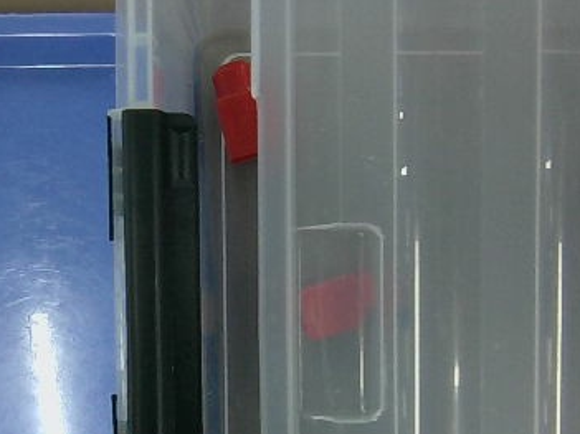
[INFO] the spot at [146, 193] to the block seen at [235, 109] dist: 15.3 cm
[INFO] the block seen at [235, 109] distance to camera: 45.9 cm
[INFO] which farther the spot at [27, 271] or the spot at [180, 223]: The spot at [27, 271]
